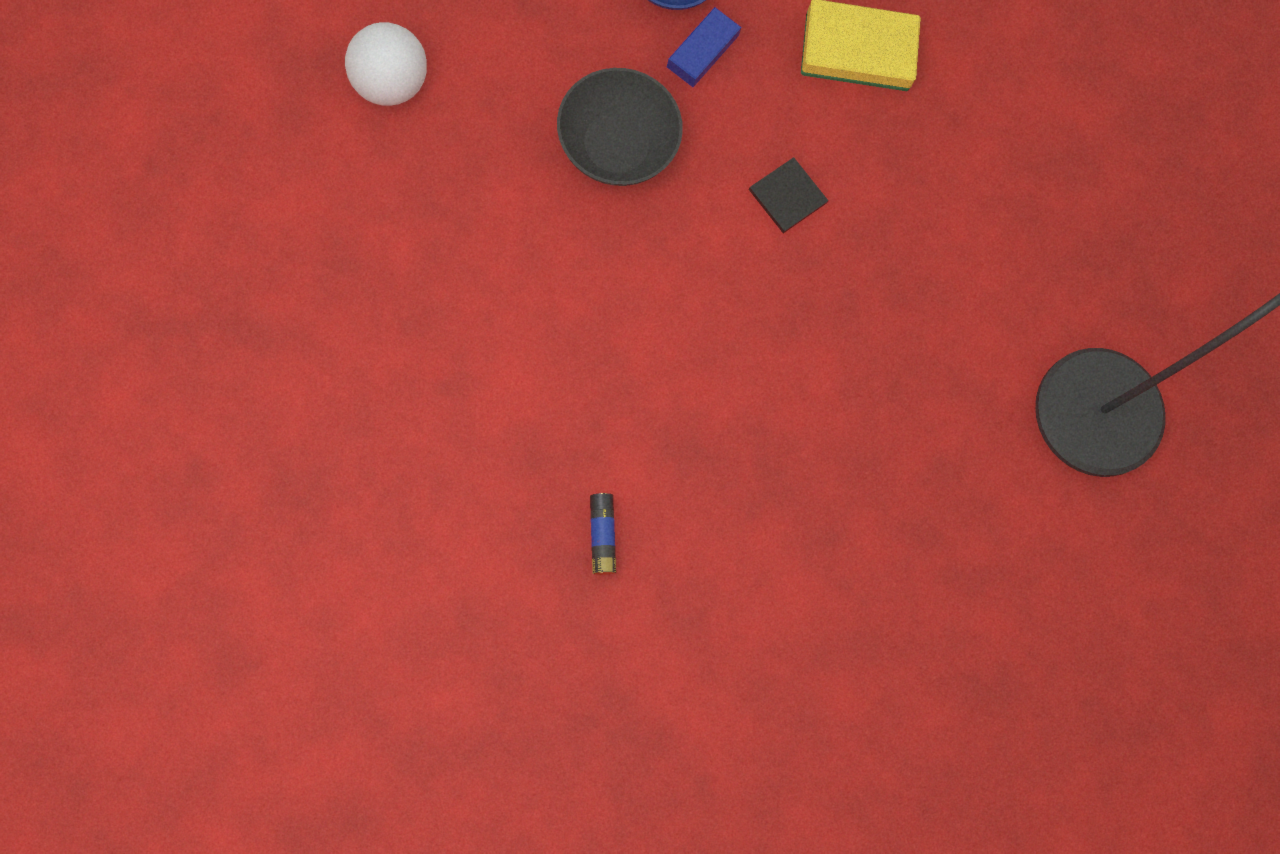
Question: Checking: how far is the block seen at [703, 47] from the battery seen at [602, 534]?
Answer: Approx. 1.6 feet.

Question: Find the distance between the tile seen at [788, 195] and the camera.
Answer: Approx. 4.2 feet.

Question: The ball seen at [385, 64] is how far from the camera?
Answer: Approx. 4.0 feet.

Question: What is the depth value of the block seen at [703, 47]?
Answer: Approx. 4.3 feet.

